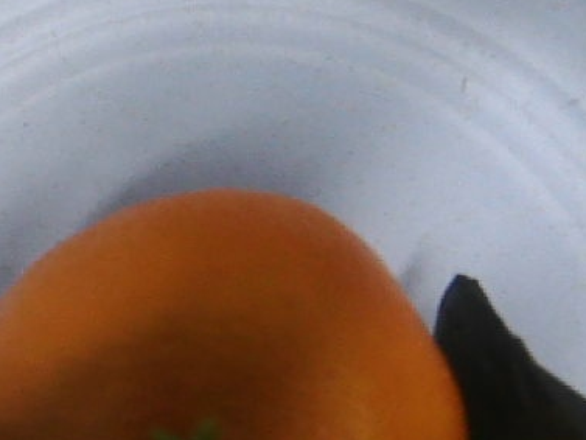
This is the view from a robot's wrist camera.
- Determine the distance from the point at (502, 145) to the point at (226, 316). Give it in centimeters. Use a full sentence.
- A straight line from the point at (502, 145) to the point at (226, 316) would be 9.7 cm long.
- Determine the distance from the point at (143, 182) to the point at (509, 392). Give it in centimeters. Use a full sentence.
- A straight line from the point at (143, 182) to the point at (509, 392) would be 9.1 cm long.
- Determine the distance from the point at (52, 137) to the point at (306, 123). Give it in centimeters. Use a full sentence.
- A straight line from the point at (52, 137) to the point at (306, 123) would be 5.5 cm long.
